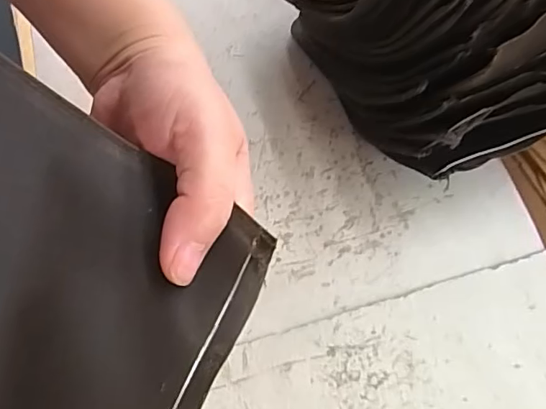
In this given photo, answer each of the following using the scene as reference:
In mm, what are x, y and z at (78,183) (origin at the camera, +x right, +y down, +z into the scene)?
(-71, -8, 177)

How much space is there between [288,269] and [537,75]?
0.563ft

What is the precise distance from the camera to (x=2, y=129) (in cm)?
16.3

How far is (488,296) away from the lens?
313 millimetres

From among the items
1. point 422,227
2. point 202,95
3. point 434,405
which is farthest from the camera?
point 422,227

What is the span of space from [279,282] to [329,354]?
0.154 ft

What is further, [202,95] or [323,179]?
[323,179]

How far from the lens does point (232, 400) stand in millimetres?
272

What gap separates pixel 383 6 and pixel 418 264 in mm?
150

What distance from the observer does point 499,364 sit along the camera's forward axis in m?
0.298

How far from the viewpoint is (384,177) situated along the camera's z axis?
340mm

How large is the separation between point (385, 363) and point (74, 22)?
0.239m

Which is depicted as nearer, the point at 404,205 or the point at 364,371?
the point at 364,371

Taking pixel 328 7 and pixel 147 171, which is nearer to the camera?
pixel 147 171

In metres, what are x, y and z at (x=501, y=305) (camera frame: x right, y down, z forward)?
(0.127, 0.055, 0.312)

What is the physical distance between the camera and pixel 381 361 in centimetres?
29.0

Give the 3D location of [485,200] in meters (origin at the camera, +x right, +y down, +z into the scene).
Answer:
(0.132, -0.004, 0.341)

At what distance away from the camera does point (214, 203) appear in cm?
16.9

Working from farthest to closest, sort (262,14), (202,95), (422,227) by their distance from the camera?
1. (262,14)
2. (422,227)
3. (202,95)

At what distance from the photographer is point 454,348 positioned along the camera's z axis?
29.9 cm

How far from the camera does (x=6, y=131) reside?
0.164m

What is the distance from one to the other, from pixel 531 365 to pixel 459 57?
169 mm

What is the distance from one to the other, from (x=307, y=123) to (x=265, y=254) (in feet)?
0.616
